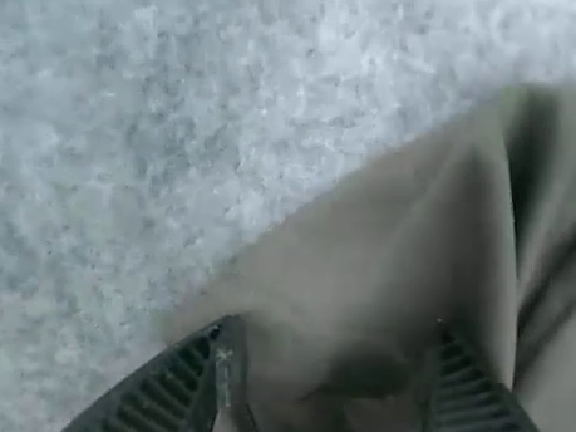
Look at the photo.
how far apart the surface at x=249, y=310 and the surface at x=508, y=206
In centimetres, please.

~6.0 centimeters

how far apart the surface at x=346, y=318 and the surface at x=560, y=398
In centimetres, please.

~5.4 centimeters

how far apart the surface at x=540, y=91 and the surface at x=447, y=348
In centimetres, please.

~5.6 centimeters

What's the z-distance of the surface at x=540, y=91 from the camera? In centimetres, please.

~11.8 centimeters

In this picture, how far from the camera is the surface at x=560, y=398? In centimetres, please.

~13.1 centimeters

From where this photo was taken, how far away is the surface at x=346, y=318? In centimetres, please.

~12.7 centimeters

